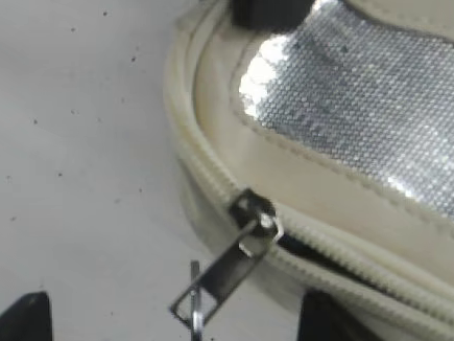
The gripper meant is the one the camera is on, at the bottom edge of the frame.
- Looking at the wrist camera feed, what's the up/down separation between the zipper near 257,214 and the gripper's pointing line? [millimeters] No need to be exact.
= up 31
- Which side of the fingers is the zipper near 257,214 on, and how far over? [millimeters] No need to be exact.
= right 17
